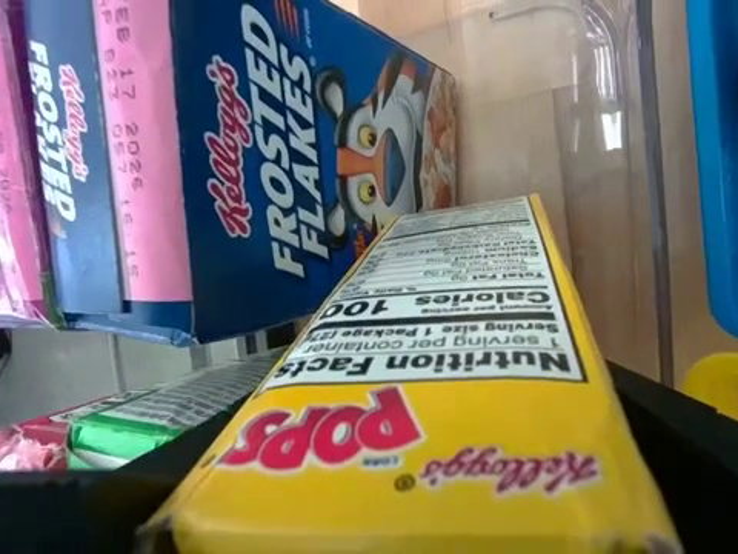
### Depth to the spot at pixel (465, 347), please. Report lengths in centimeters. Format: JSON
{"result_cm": 6.8}

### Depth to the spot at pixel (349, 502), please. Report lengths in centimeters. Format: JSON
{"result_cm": 4.7}

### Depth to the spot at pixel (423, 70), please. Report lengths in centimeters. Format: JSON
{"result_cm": 14.8}

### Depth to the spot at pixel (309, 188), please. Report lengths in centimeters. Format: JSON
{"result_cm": 10.3}

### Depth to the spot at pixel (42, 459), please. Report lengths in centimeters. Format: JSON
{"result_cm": 11.0}

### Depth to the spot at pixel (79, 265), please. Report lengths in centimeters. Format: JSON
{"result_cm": 9.0}

